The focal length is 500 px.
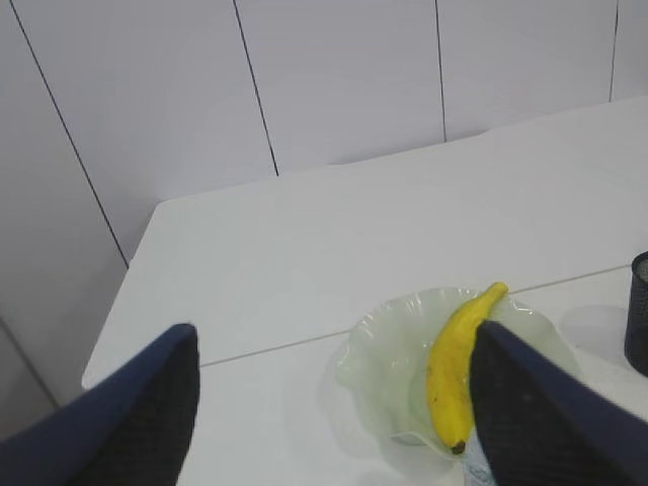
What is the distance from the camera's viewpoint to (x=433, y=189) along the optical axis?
0.92m

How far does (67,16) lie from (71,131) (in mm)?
217

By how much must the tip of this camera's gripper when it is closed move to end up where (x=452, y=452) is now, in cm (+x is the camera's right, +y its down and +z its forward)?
(10.1, 15.1, 28.5)

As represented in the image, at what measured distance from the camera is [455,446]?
15.69 inches

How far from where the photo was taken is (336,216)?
893mm

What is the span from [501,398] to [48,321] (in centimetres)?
131.3

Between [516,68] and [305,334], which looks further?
[516,68]

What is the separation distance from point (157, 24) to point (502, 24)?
680 mm

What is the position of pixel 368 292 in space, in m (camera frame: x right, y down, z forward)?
(0.059, 0.090, 0.680)

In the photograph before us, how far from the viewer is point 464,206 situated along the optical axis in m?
0.84

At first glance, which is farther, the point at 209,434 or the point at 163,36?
the point at 163,36

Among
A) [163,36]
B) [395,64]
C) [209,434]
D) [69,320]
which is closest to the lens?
[209,434]

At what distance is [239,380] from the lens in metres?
0.58

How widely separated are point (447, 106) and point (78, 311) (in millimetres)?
979

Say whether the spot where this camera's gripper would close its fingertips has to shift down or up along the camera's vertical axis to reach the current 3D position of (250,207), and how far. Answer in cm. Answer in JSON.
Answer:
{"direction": "up", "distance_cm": 7.1}

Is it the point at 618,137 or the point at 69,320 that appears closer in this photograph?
the point at 618,137

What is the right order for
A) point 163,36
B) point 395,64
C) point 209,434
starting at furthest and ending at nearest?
point 395,64 → point 163,36 → point 209,434

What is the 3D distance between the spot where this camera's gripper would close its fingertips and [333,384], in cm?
44.7

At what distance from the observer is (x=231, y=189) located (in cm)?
110.2

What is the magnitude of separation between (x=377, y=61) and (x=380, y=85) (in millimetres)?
50

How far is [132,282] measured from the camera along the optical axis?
0.82 meters

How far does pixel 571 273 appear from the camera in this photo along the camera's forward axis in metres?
0.64

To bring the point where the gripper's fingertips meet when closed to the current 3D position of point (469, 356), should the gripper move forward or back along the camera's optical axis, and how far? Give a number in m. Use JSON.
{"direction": "forward", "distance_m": 0.373}

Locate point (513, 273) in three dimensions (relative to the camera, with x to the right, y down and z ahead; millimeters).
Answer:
(249, 63, 658)

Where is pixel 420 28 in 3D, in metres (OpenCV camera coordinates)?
(0.192, -0.395, 1.001)

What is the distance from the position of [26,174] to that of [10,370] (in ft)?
1.52

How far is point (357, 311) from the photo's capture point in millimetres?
647
